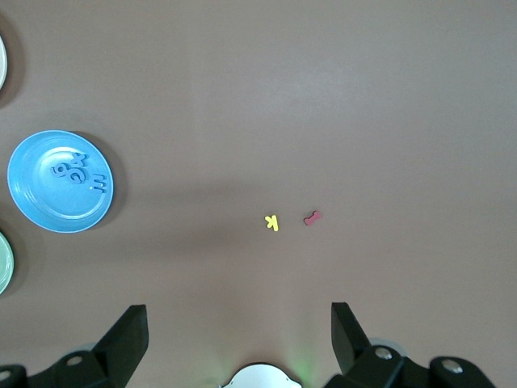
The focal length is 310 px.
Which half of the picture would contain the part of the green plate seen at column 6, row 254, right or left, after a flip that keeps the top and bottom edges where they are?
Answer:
right
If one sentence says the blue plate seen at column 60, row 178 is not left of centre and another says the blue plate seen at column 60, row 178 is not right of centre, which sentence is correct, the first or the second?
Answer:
the second
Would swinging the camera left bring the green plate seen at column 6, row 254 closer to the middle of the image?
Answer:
yes
